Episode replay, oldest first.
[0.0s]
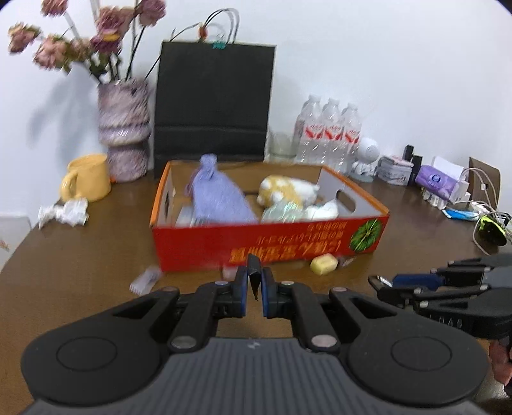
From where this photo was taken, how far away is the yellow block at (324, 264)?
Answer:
0.304 m
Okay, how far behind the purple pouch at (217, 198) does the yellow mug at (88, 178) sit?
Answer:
0.083 m
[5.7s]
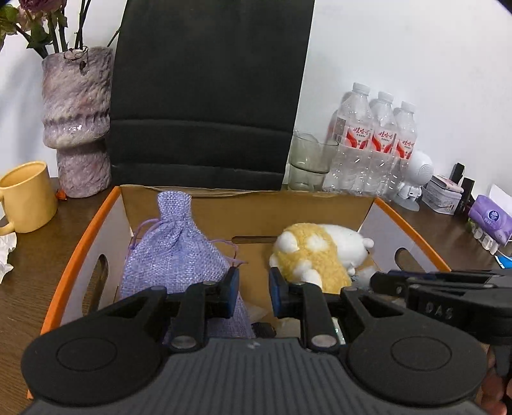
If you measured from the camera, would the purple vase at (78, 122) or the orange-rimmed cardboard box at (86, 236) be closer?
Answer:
the orange-rimmed cardboard box
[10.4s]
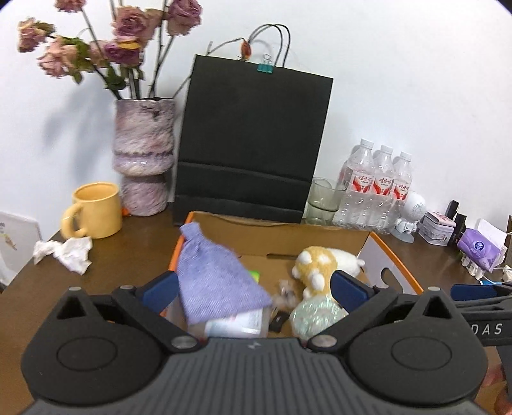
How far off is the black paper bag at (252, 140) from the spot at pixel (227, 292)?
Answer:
0.273 m
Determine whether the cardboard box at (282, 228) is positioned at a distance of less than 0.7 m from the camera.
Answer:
yes
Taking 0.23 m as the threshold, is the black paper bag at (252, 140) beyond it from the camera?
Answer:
yes
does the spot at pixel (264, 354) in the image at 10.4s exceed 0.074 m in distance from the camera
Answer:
no
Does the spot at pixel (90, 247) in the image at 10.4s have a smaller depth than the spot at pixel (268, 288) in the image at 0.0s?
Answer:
no
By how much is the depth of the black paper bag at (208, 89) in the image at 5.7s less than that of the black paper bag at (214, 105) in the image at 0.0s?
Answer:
0.203 m
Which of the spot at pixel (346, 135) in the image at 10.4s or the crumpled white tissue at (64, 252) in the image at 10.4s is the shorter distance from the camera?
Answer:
the crumpled white tissue at (64, 252) in the image at 10.4s
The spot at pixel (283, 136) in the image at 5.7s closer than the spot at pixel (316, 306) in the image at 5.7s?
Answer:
no
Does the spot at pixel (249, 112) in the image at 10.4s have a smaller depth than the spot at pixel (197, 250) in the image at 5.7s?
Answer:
no
